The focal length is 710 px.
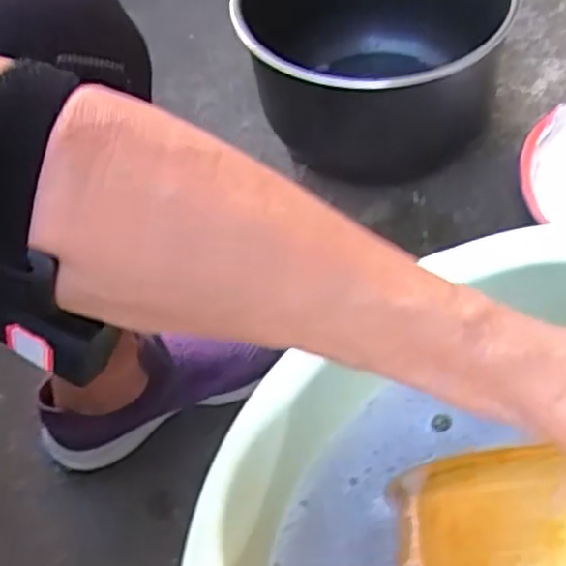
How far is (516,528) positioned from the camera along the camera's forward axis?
26.5 centimetres

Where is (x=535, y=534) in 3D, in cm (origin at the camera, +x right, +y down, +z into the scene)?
(9.2, 9.2, 25.8)

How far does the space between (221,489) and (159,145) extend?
0.181 metres

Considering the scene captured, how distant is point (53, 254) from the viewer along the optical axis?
21.7cm

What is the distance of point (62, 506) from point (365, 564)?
37.8 cm

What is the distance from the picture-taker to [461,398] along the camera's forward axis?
236mm

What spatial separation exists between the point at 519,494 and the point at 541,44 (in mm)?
606

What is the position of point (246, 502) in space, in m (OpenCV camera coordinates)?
(-0.017, 0.107, 0.356)

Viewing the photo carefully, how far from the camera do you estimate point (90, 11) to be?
325 mm

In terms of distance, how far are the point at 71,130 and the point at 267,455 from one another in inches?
7.85

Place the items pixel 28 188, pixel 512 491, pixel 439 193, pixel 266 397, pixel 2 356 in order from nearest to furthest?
pixel 28 188 < pixel 512 491 < pixel 266 397 < pixel 439 193 < pixel 2 356

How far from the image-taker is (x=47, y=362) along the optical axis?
0.902 feet

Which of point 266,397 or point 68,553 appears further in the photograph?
point 68,553

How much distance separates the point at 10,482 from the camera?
66.9cm

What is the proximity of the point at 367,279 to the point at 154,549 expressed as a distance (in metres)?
0.484

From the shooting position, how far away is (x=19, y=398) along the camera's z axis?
729mm

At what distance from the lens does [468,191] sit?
62.5 centimetres

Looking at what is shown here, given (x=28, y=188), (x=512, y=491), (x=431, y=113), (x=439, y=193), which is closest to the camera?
(x=28, y=188)

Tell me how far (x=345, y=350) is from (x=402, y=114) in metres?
0.378

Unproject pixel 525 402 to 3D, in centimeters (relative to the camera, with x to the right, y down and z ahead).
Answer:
(7.8, 3.9, 22.5)

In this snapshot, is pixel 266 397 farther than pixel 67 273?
Yes

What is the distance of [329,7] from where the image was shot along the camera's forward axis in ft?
2.361
